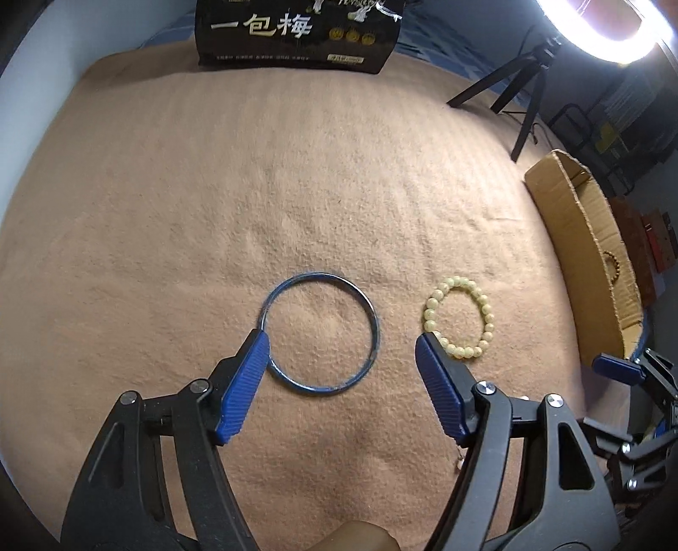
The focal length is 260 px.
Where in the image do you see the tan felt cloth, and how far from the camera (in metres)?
[297,191], 0.174 metres

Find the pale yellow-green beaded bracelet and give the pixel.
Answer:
(459, 318)

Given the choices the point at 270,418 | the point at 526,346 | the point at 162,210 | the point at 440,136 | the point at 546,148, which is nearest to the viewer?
the point at 270,418

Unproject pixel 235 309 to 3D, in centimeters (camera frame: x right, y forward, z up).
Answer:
(-5.8, 13.7, -2.4)

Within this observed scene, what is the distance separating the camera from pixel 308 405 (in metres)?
0.127

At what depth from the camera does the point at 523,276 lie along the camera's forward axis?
0.199 m

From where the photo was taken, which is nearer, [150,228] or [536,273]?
[150,228]

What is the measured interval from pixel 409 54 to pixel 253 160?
44.1 cm

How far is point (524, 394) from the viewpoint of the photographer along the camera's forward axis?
0.513 ft

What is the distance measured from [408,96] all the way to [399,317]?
0.272 m

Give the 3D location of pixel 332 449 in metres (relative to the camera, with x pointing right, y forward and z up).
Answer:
(-0.004, 0.120, -0.101)

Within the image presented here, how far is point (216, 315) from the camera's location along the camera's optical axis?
0.132 meters

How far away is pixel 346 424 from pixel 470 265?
0.146 metres

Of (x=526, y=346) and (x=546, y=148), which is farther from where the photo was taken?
(x=546, y=148)

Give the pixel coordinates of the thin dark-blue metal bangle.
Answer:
[320, 335]

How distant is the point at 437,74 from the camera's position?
32.3 centimetres

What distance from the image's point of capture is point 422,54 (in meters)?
0.390

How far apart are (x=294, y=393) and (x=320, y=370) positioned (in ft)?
0.064

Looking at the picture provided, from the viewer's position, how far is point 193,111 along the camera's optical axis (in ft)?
0.598

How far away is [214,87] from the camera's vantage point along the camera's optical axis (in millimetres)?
200
